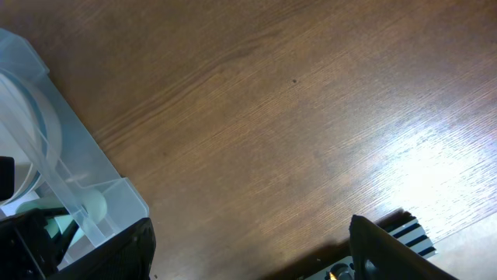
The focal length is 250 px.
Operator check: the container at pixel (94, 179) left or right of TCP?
left
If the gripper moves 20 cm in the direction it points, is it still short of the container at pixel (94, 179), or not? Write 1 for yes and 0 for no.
1
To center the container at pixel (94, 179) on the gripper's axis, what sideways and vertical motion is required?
24.6 cm to the left and 15.4 cm down
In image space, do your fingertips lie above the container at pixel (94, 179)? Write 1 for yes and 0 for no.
0
